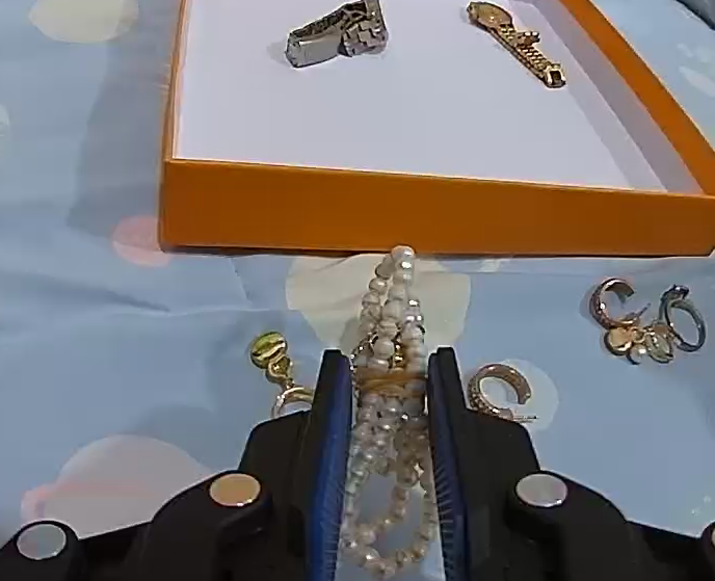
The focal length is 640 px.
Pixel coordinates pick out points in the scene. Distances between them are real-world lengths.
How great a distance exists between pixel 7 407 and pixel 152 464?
3.8cm

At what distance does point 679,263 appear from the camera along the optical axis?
22.4cm

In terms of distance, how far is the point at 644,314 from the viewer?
0.664 ft

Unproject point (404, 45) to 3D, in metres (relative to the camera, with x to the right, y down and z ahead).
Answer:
(0.021, -0.111, 0.275)

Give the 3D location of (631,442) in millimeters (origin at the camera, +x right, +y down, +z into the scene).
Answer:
(78, 46, 171)

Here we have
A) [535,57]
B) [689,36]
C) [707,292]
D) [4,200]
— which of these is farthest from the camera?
[689,36]

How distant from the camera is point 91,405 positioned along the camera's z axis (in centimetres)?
14.3

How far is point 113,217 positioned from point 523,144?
0.160m

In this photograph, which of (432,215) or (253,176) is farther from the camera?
(432,215)

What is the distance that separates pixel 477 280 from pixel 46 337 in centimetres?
12.6

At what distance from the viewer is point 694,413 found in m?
0.181

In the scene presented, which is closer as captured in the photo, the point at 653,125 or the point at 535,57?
the point at 653,125

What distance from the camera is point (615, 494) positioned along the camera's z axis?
0.159 metres

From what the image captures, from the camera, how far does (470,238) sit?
193mm

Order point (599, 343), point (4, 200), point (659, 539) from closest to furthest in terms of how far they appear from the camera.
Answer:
point (659, 539) → point (4, 200) → point (599, 343)

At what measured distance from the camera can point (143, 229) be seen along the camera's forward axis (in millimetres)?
178

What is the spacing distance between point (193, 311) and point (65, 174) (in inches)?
2.52

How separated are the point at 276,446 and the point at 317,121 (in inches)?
6.33

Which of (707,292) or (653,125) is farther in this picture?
(653,125)

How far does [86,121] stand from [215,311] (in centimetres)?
8.8

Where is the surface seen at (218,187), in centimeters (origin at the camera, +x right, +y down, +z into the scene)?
(-3.6, -2.6, 16.3)

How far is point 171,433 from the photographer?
145 millimetres

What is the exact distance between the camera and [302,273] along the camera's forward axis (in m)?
0.183
